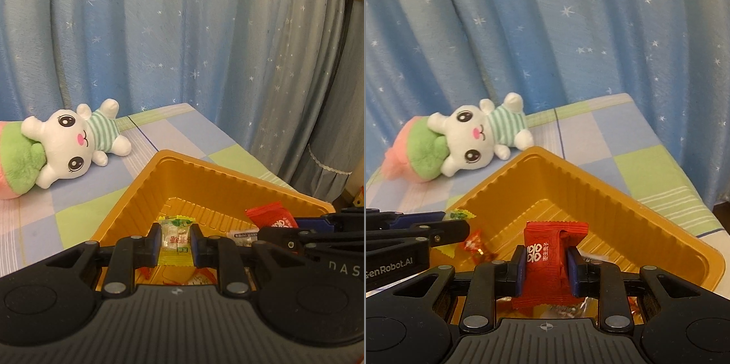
[request] How far apart are the red snack packet at (546, 261) and the surface at (611, 306) in real space, point to point?
1) 6.8 cm
2) 14.1 cm
3) 3.2 cm
[reply] 1) 6.8 cm
[request] quick check: the red snack packet at (546, 261) or the surface at (487, 129) closer to cam?
1) the red snack packet at (546, 261)
2) the surface at (487, 129)
[reply] 1) the red snack packet at (546, 261)
[request] Distance, the surface at (394, 128) to the surface at (470, 102)?
1) 30.9 cm
2) 18.3 cm
3) 6.4 cm
4) 10.9 cm
[reply] 1) 30.9 cm
[request] At what distance from the camera does the surface at (611, 306) appear?
1) 26.7 cm
2) 6.3 cm
3) 3.1 cm
4) 13.0 cm
[reply] 2) 6.3 cm
[request] Depth of the surface at (394, 128) from the viewer?
1) 92.2 cm
2) 130.5 cm
3) 65.0 cm
4) 45.9 cm
[reply] 3) 65.0 cm
[request] Say how far the surface at (408, 49) is from the surface at (693, 243).
1) 147.3 cm
2) 41.1 cm
3) 77.8 cm
[reply] 3) 77.8 cm
